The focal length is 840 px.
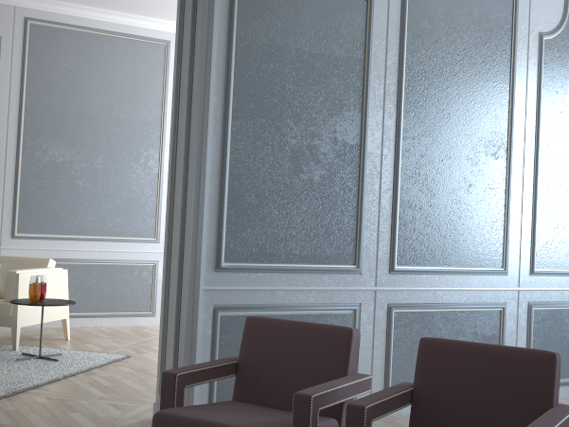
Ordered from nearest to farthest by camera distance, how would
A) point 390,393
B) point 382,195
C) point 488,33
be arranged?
1. point 390,393
2. point 382,195
3. point 488,33

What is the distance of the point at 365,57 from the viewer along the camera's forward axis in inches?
169

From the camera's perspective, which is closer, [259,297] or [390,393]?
[390,393]

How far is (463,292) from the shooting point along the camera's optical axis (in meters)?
4.65

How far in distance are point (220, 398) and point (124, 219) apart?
12.5 ft

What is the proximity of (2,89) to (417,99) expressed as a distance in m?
3.92

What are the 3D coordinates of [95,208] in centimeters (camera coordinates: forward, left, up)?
(733, 164, 4)

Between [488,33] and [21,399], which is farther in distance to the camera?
[488,33]

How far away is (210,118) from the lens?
3.86 metres

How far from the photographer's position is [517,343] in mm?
4861

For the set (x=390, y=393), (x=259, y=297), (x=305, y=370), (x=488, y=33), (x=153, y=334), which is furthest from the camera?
(x=153, y=334)

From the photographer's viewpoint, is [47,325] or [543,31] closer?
[543,31]

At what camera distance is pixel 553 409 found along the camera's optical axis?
248cm

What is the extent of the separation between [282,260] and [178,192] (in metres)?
0.60

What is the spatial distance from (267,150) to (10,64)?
3772 mm

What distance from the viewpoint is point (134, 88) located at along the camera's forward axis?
7.49 metres

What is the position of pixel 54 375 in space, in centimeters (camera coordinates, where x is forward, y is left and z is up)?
(503, 136, -96)

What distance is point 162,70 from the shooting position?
762 centimetres

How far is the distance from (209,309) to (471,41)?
212 cm

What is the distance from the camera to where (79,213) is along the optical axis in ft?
23.8

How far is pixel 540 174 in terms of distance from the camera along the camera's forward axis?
4935 mm

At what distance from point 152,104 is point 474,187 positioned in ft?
12.3

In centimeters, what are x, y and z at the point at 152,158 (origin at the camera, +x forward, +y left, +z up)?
(758, 118, 50)
